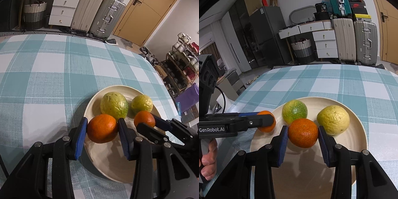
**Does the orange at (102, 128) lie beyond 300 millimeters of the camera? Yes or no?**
no

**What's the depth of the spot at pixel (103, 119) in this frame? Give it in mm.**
121 millimeters.

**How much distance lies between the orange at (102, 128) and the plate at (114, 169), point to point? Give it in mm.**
Looks like 106 millimeters.

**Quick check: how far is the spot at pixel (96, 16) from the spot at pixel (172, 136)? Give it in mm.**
Just about 1808 millimeters.

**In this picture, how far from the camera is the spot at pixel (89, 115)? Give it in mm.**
Approximately 172 millimeters.

